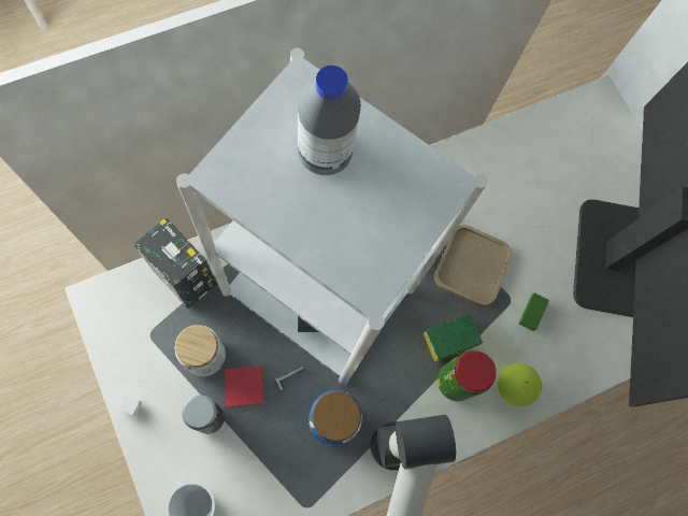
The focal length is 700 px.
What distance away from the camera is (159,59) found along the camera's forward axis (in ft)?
3.788

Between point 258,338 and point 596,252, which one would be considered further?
point 596,252

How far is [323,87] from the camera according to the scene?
2.120 feet

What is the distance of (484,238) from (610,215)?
25.3cm

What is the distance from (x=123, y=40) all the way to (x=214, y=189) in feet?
1.492

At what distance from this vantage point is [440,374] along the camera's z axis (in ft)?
3.985

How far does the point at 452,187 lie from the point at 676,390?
1.696 feet

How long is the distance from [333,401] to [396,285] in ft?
1.373

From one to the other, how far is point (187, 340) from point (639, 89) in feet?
3.254

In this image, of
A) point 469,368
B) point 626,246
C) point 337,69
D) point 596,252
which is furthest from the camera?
point 596,252

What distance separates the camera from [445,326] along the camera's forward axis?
4.042 feet

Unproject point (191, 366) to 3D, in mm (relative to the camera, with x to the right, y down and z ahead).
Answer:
(-243, 173, 1111)

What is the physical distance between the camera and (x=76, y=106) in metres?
1.176

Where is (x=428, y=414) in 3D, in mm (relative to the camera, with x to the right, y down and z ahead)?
(148, 275, 1221)

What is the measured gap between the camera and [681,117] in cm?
117.7

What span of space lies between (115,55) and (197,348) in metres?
0.482

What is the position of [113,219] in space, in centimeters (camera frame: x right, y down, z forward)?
(-54.3, -9.0, 163.6)

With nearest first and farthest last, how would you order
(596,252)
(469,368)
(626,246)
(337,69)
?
(337,69), (469,368), (626,246), (596,252)

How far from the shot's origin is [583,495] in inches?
79.22

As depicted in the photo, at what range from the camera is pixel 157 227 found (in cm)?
111.9

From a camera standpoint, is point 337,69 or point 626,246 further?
point 626,246

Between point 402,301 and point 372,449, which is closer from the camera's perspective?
point 372,449

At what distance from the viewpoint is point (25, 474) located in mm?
1924
